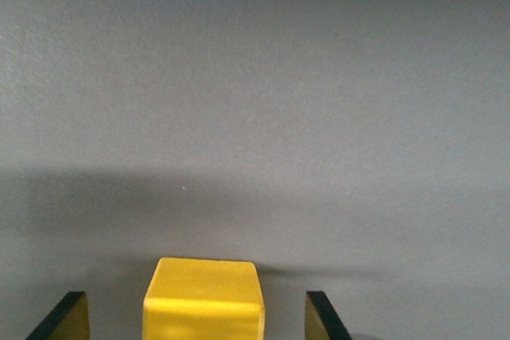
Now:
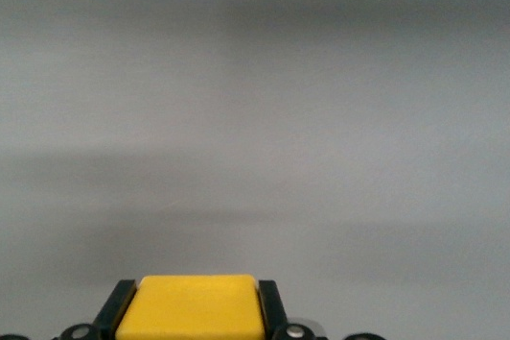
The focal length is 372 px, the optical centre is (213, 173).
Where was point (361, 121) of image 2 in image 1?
[250, 128]
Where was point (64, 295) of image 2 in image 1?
out of view
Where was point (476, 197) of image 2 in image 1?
[431, 260]
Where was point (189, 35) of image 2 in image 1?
out of view
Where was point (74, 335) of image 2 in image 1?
on the gripper
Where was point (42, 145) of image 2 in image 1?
out of view
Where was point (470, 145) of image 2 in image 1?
[419, 177]
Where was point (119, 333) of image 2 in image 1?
on the gripper
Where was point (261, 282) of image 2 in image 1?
on the gripper
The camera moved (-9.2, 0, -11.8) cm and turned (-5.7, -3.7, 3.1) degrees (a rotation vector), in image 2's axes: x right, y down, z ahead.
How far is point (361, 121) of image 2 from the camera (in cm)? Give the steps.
Match in image 1: (250, 128)
Lens distortion: small
With the camera's turn undone = (250, 128) rotated by (5.7, 3.7, -3.1) degrees = (272, 87)
Parallax in x = 272 - 361 = -89 px
Pixels from centre = 272 - 213 = 59 px
Depth = (focal length · move right - pixels from centre · move ahead) / parallax = (372 · (-9.2) - 59 · (-11.8)) / (-89) = (-3422.4 - (-696.2)) / (-89) = -2726.2 / (-89) = 30.6 cm
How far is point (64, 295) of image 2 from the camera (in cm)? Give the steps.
Match in image 1: out of view, so can't triangulate
Estimated depth ≈ 34.6 cm
